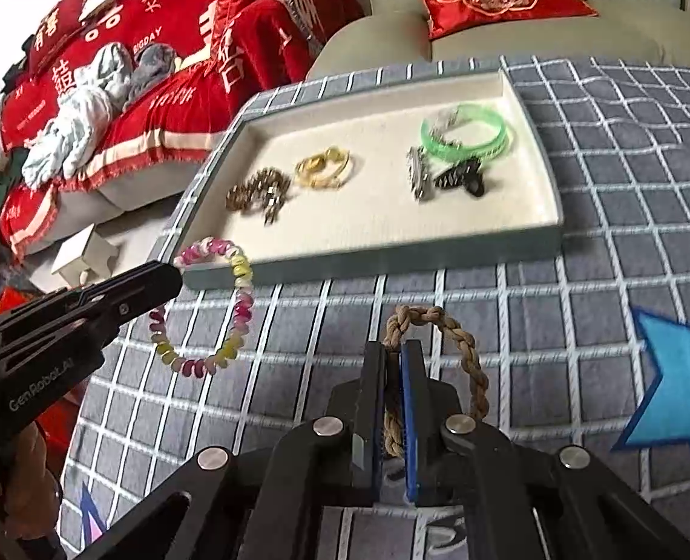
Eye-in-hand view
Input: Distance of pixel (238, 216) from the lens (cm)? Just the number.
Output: 33.4
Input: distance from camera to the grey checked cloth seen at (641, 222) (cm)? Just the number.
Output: 19.5
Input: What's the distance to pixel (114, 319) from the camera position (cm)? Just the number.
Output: 14.4
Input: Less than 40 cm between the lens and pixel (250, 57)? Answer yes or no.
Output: no
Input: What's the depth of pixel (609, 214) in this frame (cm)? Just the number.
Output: 20.9
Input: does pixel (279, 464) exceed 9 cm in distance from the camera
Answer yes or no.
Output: no
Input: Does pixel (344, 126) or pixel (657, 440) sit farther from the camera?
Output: pixel (344, 126)
